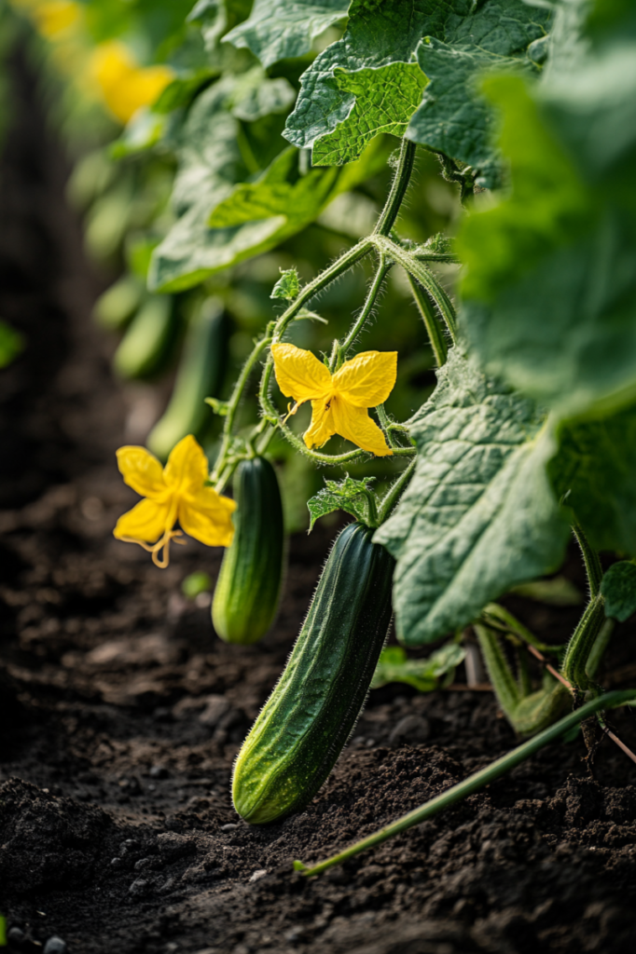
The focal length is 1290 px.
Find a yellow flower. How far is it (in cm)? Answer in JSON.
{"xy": [172, 500], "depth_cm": 57.1}
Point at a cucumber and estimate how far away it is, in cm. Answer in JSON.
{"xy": [318, 684], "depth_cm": 52.8}
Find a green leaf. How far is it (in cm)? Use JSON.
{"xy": [471, 504], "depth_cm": 44.8}
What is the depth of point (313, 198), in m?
0.690
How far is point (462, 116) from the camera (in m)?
0.479
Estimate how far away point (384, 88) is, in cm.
52.6
